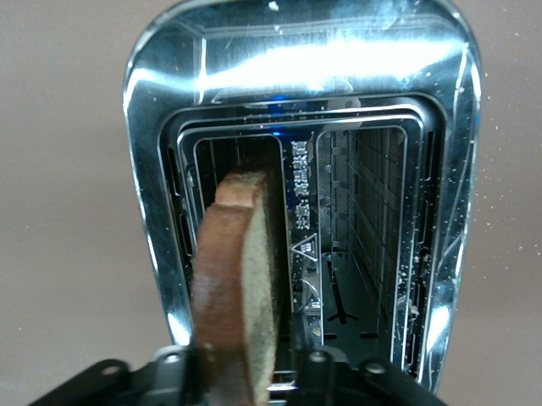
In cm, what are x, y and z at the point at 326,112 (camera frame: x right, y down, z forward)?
(2.1, -3.7, 12.9)

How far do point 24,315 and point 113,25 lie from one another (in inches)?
14.06

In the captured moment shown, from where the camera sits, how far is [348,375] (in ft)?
0.370

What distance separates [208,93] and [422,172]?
0.309ft

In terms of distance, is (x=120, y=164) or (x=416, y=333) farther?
(x=120, y=164)

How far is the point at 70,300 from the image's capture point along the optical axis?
0.390m

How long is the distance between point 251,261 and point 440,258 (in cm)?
9.2

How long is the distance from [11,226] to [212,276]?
0.365 meters

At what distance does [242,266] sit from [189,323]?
0.073 m

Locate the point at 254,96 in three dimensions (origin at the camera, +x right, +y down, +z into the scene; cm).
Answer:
(-0.8, -4.3, 12.7)

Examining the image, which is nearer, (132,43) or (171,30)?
(171,30)

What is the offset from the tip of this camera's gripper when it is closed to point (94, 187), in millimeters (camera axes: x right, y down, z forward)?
(-175, -82, 173)

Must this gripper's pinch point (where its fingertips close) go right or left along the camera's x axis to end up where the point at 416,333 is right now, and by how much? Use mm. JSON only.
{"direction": "right", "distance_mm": 84}

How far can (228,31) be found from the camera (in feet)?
0.397

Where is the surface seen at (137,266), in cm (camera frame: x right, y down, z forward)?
(-15.4, 6.8, 37.0)

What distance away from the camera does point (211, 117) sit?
0.431ft

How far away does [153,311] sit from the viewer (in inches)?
15.40

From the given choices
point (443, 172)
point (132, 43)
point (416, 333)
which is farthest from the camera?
point (132, 43)

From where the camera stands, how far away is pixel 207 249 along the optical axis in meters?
0.114

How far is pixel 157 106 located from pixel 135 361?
0.400m

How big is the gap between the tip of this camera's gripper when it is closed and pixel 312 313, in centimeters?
3.1

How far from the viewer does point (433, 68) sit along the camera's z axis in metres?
0.124

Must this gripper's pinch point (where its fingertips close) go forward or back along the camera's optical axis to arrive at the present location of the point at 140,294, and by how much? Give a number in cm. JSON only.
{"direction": "forward", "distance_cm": 21.9}

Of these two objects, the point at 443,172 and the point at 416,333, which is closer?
the point at 443,172

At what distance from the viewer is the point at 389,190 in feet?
0.530

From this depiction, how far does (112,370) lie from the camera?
0.351ft

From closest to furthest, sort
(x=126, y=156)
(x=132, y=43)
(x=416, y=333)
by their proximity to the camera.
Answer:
(x=416, y=333), (x=132, y=43), (x=126, y=156)
